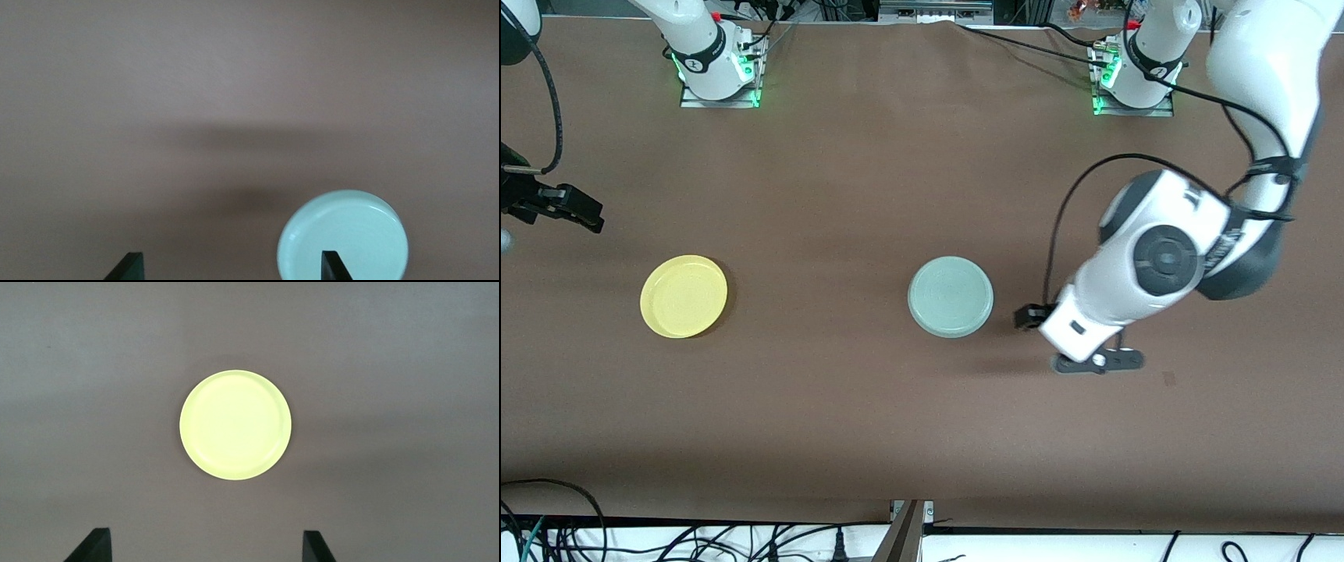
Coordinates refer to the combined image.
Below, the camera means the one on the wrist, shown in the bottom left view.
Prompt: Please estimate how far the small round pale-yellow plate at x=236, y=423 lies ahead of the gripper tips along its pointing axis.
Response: Looks like 38.8 cm.

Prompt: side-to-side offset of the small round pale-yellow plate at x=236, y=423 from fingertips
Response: 2.1 cm to the right or so.

